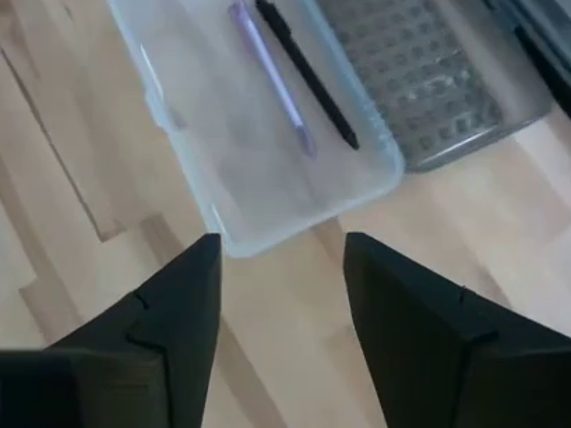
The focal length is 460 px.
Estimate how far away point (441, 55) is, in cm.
36.4
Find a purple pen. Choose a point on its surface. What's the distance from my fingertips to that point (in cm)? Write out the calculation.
Where the fingertips would meet: pixel (295, 257), depth ≈ 10.9 cm
Purple pen: pixel (239, 13), depth ≈ 35.1 cm
Forward = object depth - fingertip depth = 35.1 - 10.9 = 24.2 cm
Right of the fingertips ≈ -2.0 cm
Down from the fingertips ≈ -14.8 cm
Total distance = sqrt(forward^2 + right^2 + down^2) = sqrt(24.2^2 + (-2.0)^2 + (-14.8)^2) = 28.4 cm
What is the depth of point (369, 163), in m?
0.33
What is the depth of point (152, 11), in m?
0.34
